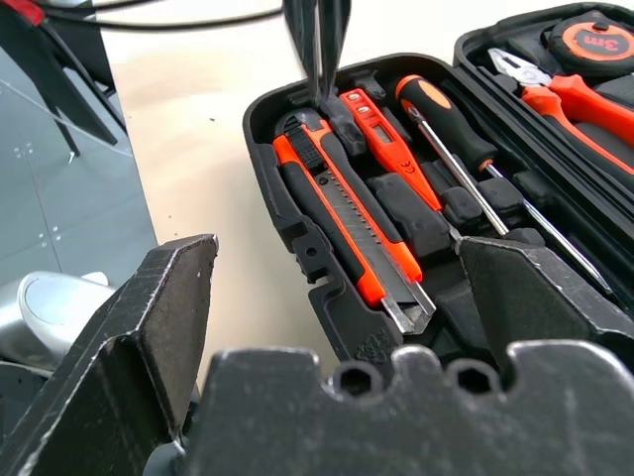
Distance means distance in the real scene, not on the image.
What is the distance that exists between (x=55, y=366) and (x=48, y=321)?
1.46 inches

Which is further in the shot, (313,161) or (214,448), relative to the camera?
(313,161)

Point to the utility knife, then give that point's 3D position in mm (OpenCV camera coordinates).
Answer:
(346, 224), at (16, -5, 189)

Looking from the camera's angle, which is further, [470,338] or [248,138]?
[248,138]

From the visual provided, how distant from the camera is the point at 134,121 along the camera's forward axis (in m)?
0.284

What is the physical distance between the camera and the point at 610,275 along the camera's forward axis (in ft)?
0.572

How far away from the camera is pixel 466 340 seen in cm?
15.5

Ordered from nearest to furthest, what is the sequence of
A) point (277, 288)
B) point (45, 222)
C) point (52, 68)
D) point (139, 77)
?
point (277, 288) < point (139, 77) < point (52, 68) < point (45, 222)

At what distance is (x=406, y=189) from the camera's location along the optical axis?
198 millimetres

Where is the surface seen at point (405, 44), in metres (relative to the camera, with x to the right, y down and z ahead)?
(0.077, -0.159, 0.325)

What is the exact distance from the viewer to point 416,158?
0.738 ft

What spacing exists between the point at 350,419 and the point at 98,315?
43 mm

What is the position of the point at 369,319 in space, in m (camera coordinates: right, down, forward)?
(0.023, 0.034, 0.160)

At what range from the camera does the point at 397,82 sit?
0.259 m

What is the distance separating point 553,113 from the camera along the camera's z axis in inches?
8.67

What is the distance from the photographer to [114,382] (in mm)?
57

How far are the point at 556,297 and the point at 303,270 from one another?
118mm

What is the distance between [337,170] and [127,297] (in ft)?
0.520
